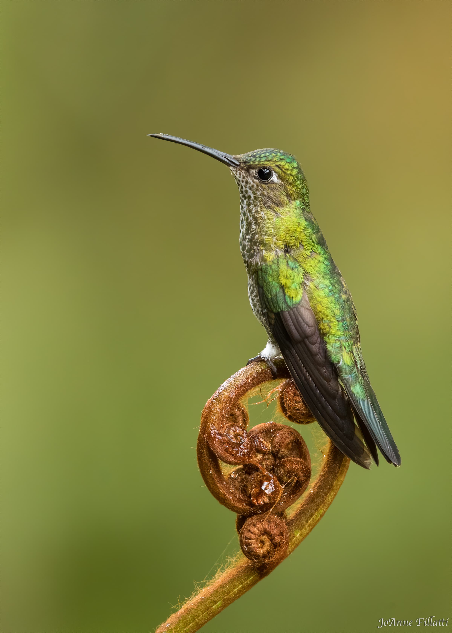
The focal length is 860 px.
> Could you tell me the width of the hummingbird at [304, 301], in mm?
25
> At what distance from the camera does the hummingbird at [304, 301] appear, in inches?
9.1
